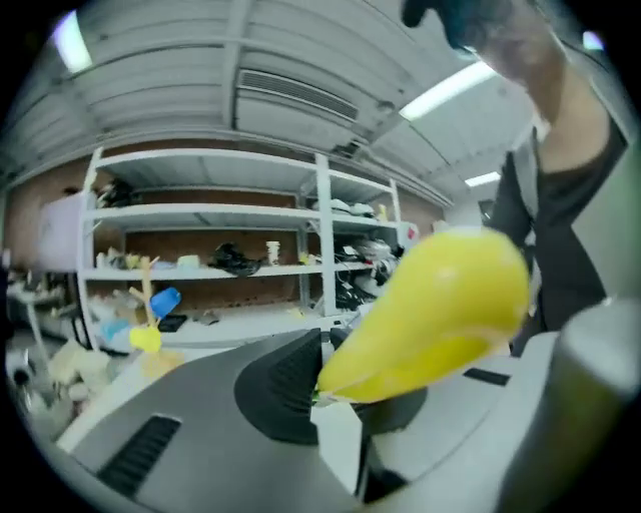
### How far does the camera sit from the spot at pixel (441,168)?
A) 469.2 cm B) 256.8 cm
B) 256.8 cm

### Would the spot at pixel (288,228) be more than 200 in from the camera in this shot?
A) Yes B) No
B) No

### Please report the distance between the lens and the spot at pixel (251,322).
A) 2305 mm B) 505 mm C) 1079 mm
C) 1079 mm

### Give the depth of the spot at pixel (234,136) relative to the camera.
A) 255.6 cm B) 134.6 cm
B) 134.6 cm

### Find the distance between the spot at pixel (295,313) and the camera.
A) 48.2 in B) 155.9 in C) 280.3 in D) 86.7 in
A) 48.2 in

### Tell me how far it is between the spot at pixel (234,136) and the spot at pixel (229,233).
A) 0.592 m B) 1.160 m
B) 1.160 m

